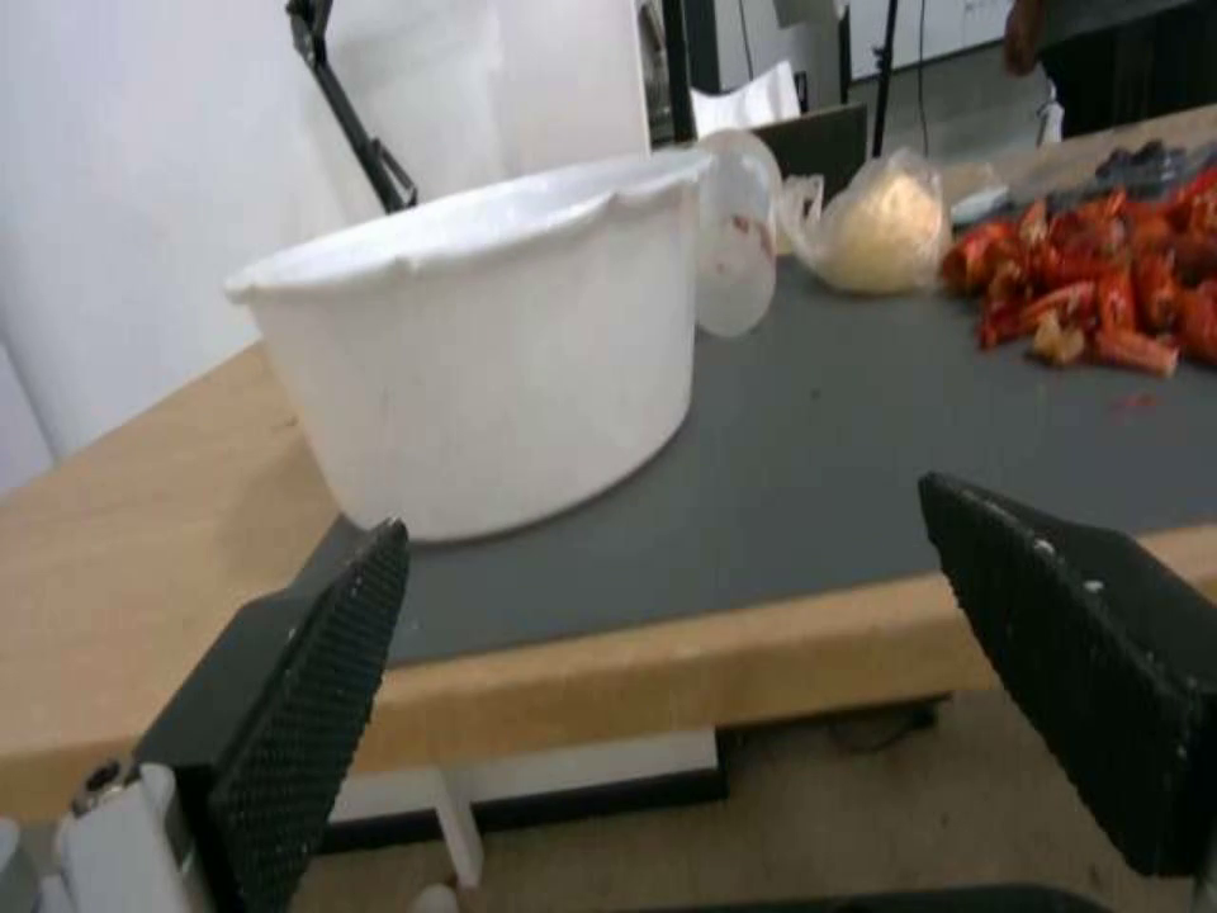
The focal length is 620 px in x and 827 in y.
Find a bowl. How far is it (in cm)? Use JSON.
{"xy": [493, 344], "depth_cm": 22.0}
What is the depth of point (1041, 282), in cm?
31.8
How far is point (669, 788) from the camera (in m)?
1.11
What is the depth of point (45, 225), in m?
0.84
